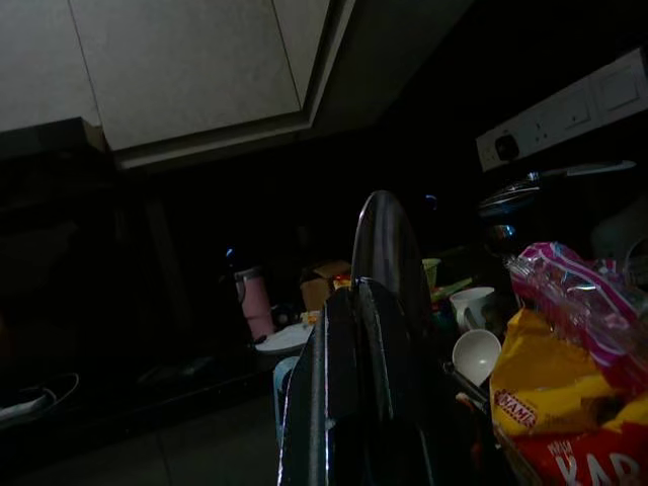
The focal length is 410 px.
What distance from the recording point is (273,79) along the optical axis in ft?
3.283

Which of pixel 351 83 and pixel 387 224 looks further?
pixel 351 83

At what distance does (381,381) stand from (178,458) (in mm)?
892

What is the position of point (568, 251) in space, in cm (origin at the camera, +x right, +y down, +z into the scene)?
(17.5, 1.2, 29.2)

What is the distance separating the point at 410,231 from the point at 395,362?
71 mm

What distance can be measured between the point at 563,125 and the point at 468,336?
0.378m

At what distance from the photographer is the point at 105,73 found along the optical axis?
0.921 m

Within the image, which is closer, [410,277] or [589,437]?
[410,277]

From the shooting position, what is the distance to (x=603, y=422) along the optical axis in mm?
272

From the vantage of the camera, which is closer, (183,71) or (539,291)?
(539,291)

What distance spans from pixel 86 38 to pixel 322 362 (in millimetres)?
1097

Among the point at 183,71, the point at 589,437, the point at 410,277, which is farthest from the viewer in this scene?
the point at 183,71

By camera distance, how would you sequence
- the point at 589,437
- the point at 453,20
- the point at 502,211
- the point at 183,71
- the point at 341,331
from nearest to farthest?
the point at 341,331 < the point at 589,437 < the point at 502,211 < the point at 453,20 < the point at 183,71

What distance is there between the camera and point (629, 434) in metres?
0.252

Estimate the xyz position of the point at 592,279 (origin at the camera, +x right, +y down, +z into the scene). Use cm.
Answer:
(18.4, 3.1, 27.8)

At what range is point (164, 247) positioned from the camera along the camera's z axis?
3.828ft

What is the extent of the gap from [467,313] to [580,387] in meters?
0.456

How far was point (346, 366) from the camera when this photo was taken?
0.237 feet

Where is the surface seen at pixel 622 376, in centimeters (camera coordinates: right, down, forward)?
(19.3, 9.1, 26.2)

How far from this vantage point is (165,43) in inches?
37.29

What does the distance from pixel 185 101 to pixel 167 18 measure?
0.638 ft

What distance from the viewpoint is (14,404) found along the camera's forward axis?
3.206 ft

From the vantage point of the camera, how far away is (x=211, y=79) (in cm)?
96.9
